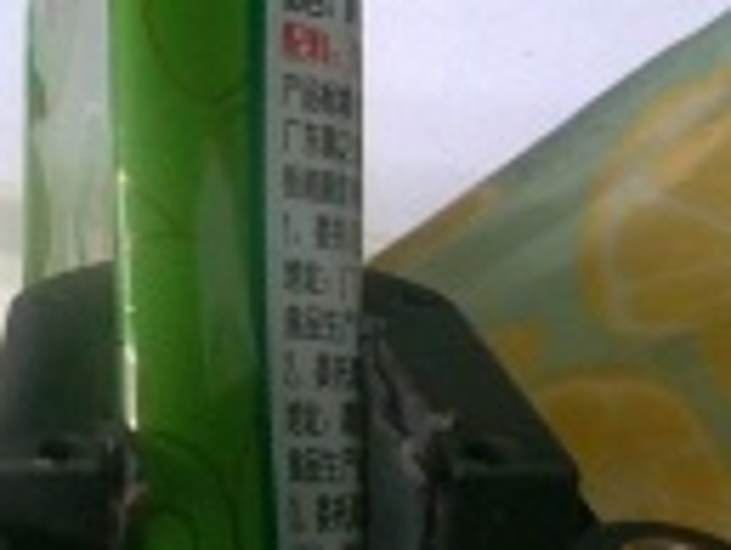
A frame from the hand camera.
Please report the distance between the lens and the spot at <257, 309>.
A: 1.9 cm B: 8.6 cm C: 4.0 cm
B
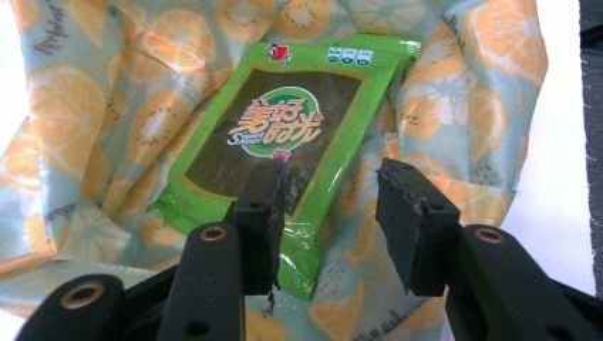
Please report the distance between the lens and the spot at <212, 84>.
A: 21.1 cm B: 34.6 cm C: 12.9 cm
A
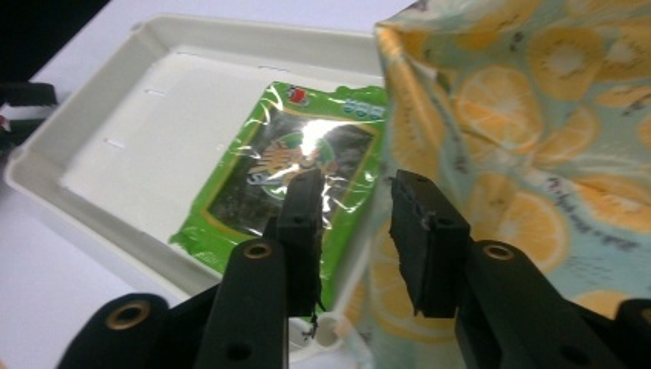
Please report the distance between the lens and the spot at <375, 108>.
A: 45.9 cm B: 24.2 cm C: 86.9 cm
B
